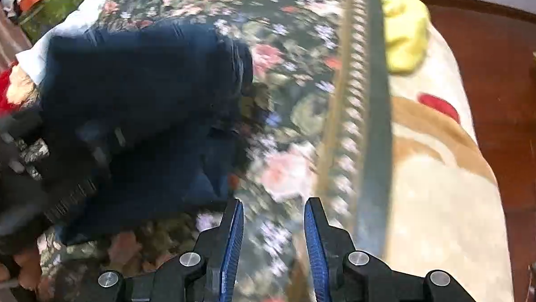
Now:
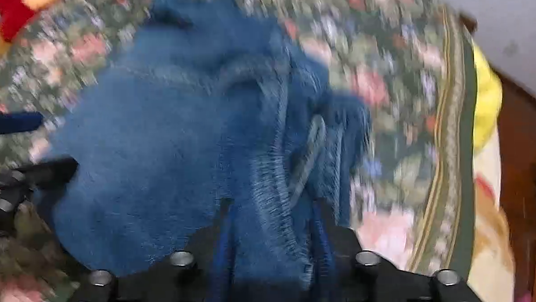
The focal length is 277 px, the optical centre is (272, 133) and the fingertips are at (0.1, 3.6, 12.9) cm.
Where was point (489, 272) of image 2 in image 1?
[436, 177]
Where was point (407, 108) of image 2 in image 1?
[302, 58]
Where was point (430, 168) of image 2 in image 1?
[326, 99]
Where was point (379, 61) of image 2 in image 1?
[270, 34]
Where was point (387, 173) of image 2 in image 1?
[285, 118]
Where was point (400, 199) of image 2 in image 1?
[299, 134]
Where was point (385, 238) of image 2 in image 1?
[288, 171]
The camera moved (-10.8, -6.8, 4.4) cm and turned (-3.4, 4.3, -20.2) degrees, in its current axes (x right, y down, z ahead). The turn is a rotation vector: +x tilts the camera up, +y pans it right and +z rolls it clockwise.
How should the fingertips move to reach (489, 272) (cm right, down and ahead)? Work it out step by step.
Same point in image 1: (436, 177)
Lens distortion: too large to triangulate
Estimated depth ≈ 18.0 cm
Right of the camera ≈ 21.0 cm
Down from the camera ≈ 13.4 cm
From the fingertips = (right, down, depth) - fingertips = (21.0, 13.4, 18.0) - (0.1, 3.6, 12.9) = (20.9, 9.8, 5.1) cm
If I closed now, would that point be between the fingertips? no
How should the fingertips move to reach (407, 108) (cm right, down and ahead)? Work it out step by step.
Same point in image 1: (302, 58)
Lens distortion: too large to triangulate
Estimated depth ≈ 28.8 cm
Right of the camera ≈ 15.3 cm
Down from the camera ≈ -2.9 cm
From the fingertips = (right, down, depth) - fingertips = (15.3, -2.9, 28.8) - (0.1, 3.6, 12.9) = (15.2, -6.5, 15.9) cm
If I closed now, would that point be between the fingertips? no
